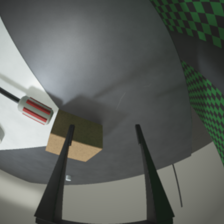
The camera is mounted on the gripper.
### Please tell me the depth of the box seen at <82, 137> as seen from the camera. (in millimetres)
I'd say 137 millimetres.

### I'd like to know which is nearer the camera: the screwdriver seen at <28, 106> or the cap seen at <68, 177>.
That's the screwdriver.

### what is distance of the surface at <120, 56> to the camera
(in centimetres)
Around 10.3 centimetres.

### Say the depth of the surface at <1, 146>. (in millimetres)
It's roughly 241 millimetres from the lens.

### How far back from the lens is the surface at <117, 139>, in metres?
Depth: 0.208 metres.

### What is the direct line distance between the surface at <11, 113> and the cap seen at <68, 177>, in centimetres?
40.7 centimetres

